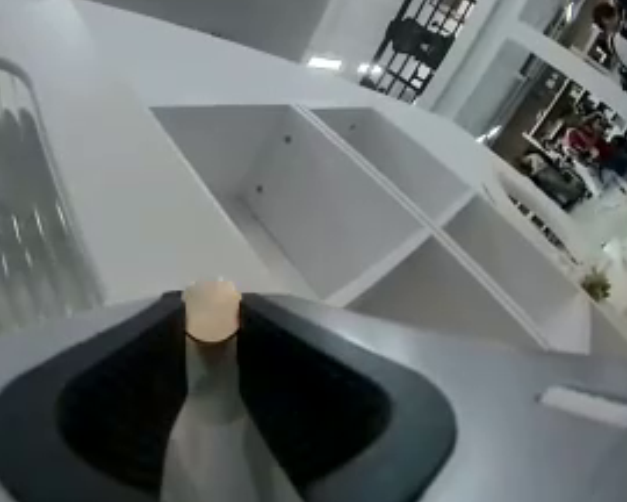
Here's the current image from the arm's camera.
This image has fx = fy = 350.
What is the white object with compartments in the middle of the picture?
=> It is a white shelving unit with open compartments.
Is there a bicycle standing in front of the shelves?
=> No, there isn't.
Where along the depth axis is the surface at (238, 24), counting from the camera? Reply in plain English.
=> Its depth is about 4.57 m.
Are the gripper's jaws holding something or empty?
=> They are closed around a pale, round-ended object.
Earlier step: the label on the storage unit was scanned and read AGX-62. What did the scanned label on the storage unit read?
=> AGX-62
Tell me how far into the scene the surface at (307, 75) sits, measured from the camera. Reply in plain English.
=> 1.70 m or so.
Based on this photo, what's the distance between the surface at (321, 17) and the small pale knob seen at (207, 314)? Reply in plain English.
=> Roughly 6.17 m.
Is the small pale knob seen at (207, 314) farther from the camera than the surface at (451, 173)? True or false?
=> False.
